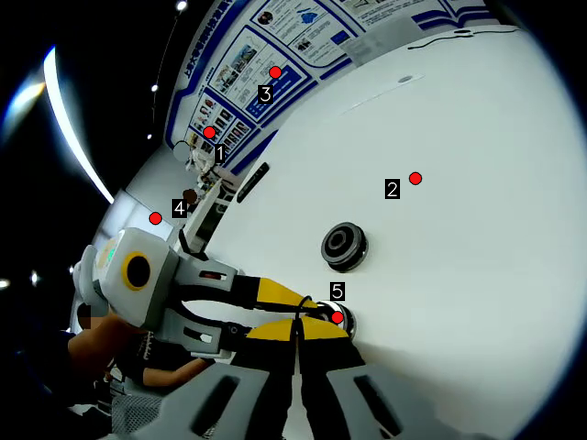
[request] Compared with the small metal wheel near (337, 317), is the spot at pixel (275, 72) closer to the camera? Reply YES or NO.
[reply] NO.
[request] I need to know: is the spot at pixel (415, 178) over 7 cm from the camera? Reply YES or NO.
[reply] YES.
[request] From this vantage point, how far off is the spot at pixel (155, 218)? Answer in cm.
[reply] 322.7 cm.
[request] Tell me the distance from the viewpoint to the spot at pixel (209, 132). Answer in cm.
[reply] 272.9 cm.
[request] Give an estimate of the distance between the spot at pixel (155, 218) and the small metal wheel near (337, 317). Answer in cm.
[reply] 428.4 cm.
